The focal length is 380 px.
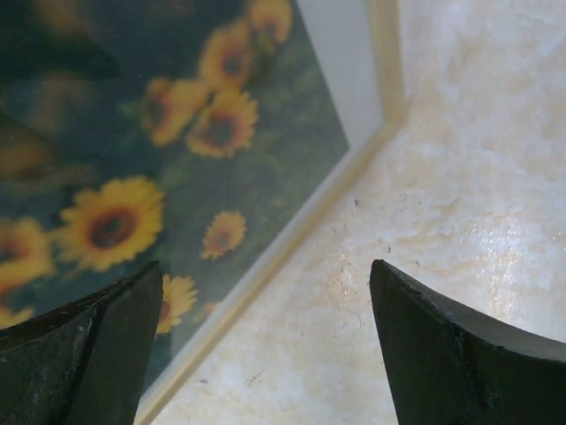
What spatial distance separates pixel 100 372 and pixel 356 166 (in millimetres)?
331

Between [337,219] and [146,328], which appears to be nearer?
[146,328]

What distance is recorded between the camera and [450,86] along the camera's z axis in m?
0.358

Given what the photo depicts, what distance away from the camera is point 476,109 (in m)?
0.352

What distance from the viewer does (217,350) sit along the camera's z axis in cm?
44.8

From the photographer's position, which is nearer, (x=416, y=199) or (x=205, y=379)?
(x=416, y=199)

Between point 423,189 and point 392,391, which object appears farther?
point 423,189

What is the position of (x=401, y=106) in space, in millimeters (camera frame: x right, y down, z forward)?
(114, -102, 373)

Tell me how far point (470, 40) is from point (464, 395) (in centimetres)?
36.2

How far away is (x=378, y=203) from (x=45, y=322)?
336 millimetres

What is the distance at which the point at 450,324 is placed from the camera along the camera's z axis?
0.280 ft

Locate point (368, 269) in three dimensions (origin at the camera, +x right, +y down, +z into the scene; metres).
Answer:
(0.086, 0.058, 0.389)

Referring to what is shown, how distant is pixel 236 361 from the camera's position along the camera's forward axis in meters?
0.441

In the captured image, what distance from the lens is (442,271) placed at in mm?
366

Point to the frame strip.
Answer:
[290, 239]

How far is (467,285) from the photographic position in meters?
0.359

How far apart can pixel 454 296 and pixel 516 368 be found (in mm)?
332

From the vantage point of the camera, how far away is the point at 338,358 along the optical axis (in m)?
0.402
